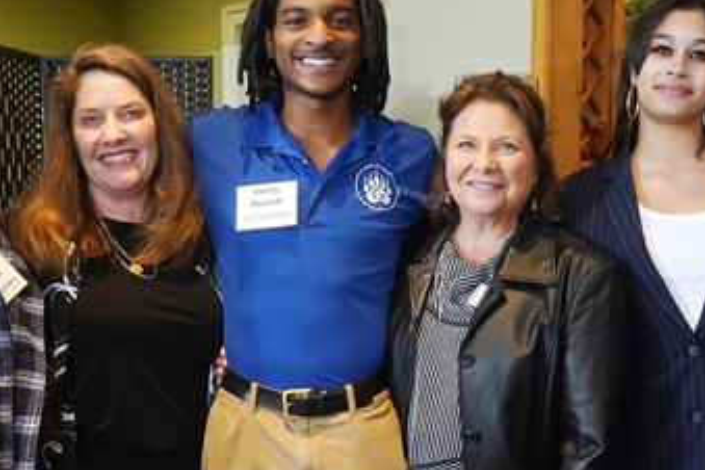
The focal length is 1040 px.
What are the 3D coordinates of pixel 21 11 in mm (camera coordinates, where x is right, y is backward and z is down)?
(-2111, -6847, -1412)

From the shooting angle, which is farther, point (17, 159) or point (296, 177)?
point (17, 159)

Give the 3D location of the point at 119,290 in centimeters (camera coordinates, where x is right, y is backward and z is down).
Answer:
(-40, -179, 10)

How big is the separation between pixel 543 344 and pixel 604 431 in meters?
0.16

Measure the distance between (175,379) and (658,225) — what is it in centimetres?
87

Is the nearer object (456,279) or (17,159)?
(456,279)

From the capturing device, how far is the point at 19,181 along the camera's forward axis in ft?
10.4

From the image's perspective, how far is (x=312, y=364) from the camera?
5.81 ft

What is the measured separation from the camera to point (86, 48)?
6.42ft

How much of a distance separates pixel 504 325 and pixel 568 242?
0.17m

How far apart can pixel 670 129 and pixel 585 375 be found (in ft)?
1.52

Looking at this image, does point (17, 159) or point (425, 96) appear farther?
point (425, 96)

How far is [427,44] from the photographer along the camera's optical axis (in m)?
3.93

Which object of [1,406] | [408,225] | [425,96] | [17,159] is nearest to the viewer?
[1,406]

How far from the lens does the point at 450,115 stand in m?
1.78

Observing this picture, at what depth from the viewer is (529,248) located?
1.68m

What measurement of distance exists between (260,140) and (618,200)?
2.13ft

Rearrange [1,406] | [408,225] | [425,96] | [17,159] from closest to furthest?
[1,406], [408,225], [17,159], [425,96]

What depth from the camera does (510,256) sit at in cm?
168

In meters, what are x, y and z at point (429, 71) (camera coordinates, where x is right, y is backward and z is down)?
(0.28, -3.92, -0.59)

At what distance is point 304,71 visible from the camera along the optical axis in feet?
6.25

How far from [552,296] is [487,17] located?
7.39 feet

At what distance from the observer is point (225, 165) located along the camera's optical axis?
1.95 metres
